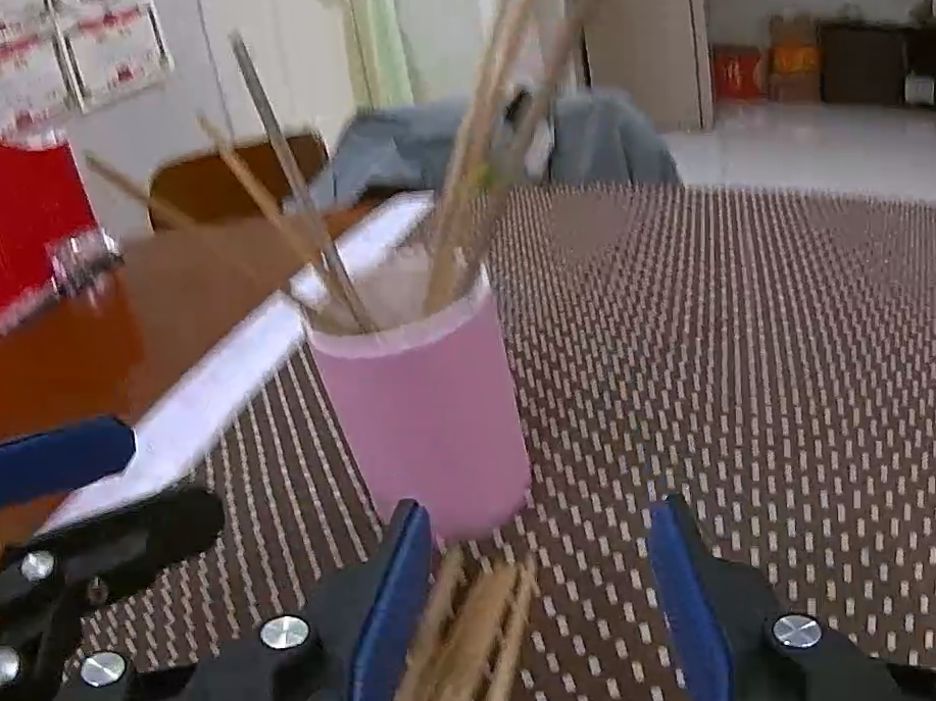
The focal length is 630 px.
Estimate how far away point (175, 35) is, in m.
1.14
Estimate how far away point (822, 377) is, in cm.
34.5
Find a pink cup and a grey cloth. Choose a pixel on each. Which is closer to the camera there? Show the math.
Pink cup: at (422, 399), depth ≈ 23.7 cm
Grey cloth: at (602, 136), depth ≈ 70.8 cm
Depths: 23.7 < 70.8
Closer to the camera: pink cup
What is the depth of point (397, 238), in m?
0.61
